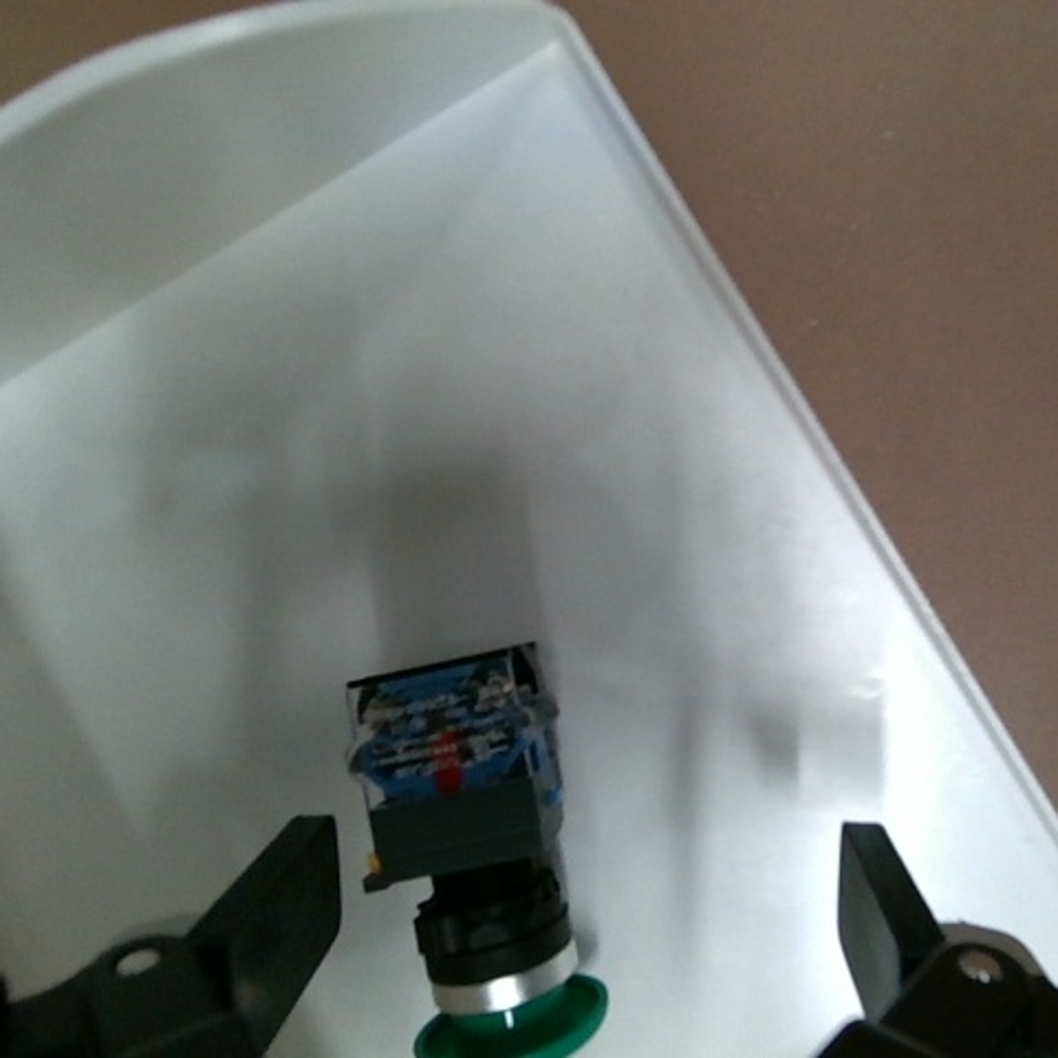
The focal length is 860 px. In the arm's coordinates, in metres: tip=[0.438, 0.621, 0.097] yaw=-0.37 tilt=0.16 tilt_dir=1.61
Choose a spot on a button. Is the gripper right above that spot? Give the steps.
Button: pixel (466, 849)
Going straight down, the gripper lands at: (611, 804)
Error right in the image ≈ -0.025 m
Error up in the image ≈ 0.000 m
Image right, in the arm's axes = (cos(yaw), sin(yaw)) = (cos(-0.37), sin(-0.37)) = (0.932, -0.362)
Image up, in the arm's axes = (-sin(yaw), cos(yaw)) = (0.362, 0.932)
Move = error right · image right + error up · image up = -0.025 · (0.932, -0.362) + 0.000 · (0.362, 0.932) = (-0.023, 0.009) m
Target = tip + move = (0.438, 0.621) + (-0.023, 0.009) = (0.415, 0.630) m
Distance to move = √((-0.023)² + 0.009²) = 0.025 m
Lined up (within 0.02 m)? 0.025 ≥ 0.02, so no
